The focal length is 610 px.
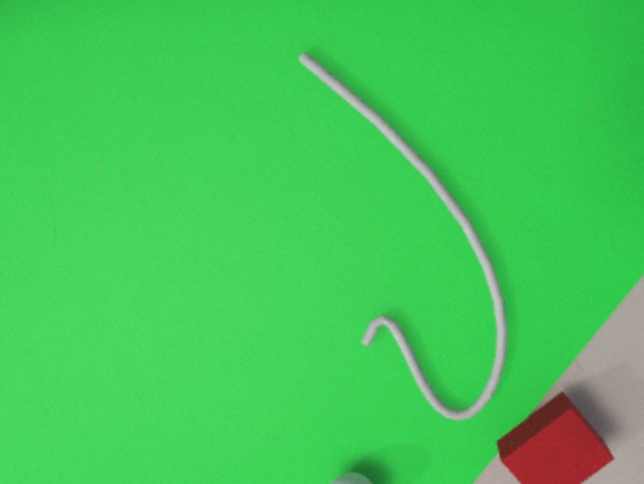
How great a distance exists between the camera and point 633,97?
30.4cm

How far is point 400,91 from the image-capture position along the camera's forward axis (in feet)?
1.066

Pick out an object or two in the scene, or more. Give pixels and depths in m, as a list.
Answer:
- block (554, 452): 0.323 m

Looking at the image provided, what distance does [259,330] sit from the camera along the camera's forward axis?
0.362 meters

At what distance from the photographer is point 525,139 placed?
1.043ft

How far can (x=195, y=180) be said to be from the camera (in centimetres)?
35.2

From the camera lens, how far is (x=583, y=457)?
1.052ft

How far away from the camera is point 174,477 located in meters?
0.387
